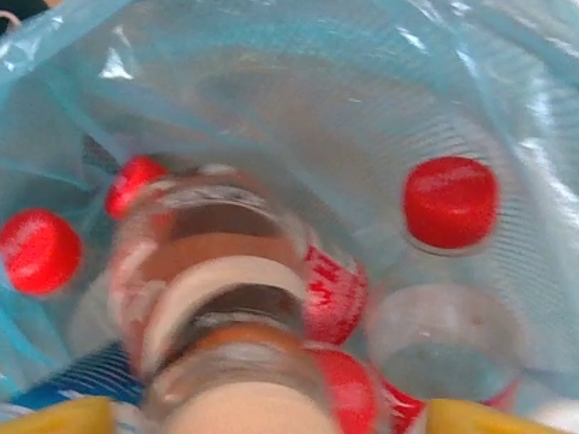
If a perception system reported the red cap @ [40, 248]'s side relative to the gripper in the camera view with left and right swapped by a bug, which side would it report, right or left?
right

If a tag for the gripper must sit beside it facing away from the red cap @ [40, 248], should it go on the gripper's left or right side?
right

